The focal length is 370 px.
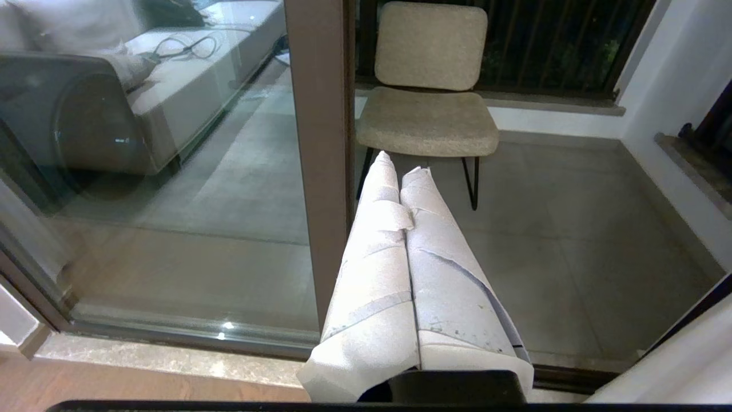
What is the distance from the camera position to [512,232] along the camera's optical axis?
1.707 m

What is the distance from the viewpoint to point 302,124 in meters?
0.547

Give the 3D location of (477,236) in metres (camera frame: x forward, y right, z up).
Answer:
(1.688, 0.501, -0.109)

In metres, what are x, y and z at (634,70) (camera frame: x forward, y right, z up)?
(2.164, 1.578, 0.838)

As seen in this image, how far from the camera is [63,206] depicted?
0.790 metres

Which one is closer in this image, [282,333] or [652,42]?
[282,333]

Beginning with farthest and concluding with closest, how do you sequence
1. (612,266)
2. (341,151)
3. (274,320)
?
(612,266)
(274,320)
(341,151)

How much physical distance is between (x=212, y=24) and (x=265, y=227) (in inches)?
15.23

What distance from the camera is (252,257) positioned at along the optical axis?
83.0cm

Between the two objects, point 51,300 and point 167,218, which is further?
point 51,300

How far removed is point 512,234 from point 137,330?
151.0 cm

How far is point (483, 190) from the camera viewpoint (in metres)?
1.912

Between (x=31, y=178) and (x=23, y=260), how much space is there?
33.3cm

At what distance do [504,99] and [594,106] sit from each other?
540mm

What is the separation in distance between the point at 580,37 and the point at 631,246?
1.249m

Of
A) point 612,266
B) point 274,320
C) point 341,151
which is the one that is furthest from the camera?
point 612,266

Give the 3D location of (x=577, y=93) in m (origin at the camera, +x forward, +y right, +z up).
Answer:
(2.315, 1.321, 0.748)

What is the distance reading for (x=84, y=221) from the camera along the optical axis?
2.647ft

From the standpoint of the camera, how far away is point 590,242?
1.670 metres

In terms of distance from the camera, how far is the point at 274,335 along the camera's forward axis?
42.88 inches

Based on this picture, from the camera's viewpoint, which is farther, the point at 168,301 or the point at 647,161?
the point at 647,161

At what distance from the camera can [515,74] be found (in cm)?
230.7

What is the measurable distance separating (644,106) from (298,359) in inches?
92.14
